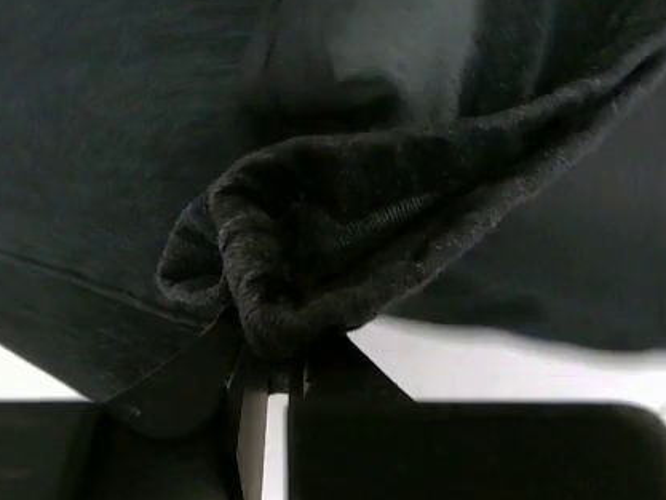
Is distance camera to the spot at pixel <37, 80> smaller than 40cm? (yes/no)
Yes
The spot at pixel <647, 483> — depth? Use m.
Approximately 0.032m
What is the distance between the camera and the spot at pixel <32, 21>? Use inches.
Approximately 8.5in
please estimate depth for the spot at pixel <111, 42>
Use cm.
Approximately 21.9cm
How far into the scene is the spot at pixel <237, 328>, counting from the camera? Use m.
Approximately 0.113m
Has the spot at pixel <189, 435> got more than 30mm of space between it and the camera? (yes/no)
Yes
